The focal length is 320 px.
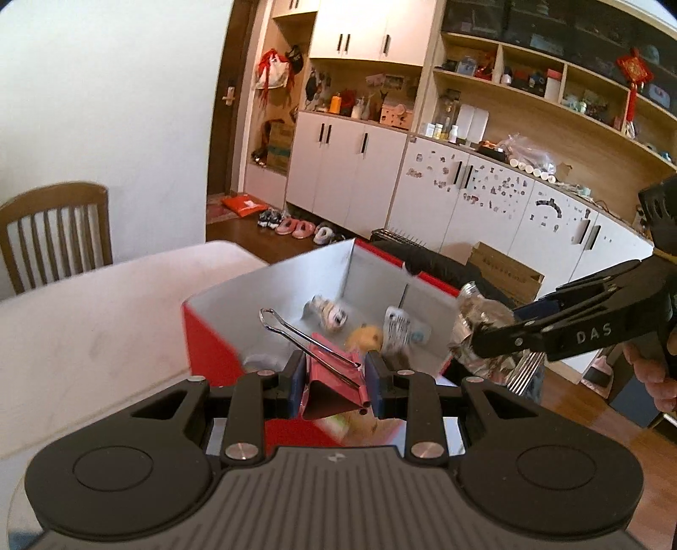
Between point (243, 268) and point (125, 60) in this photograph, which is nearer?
point (243, 268)

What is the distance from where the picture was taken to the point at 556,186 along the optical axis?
1.358 meters

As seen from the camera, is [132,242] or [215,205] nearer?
[132,242]

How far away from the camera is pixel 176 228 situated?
118.8 centimetres

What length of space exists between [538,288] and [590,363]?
722mm

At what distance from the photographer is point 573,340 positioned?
141 millimetres

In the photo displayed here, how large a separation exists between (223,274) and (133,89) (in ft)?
2.755

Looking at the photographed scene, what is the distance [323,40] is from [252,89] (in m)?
0.881

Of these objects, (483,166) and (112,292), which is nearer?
(112,292)

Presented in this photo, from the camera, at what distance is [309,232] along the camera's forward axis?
8.175 feet

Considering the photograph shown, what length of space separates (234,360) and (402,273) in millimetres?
268

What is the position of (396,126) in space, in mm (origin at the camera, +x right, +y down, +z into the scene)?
(417, -1051, 1941)

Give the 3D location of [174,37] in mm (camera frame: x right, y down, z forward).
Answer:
(-562, -854, 750)

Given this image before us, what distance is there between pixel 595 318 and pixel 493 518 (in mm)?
149

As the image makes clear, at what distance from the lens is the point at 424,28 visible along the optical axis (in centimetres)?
144.9

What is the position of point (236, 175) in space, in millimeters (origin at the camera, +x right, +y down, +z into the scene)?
(-969, -1041, 2896)

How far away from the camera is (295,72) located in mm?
2483

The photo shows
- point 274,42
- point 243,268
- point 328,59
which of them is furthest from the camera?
point 274,42

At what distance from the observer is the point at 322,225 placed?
8.139 feet

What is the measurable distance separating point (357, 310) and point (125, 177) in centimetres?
98.2

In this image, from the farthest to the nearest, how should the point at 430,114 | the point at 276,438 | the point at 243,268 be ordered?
the point at 430,114 > the point at 243,268 > the point at 276,438

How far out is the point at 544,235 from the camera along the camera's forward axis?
1.450 meters

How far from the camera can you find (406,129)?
1.881m
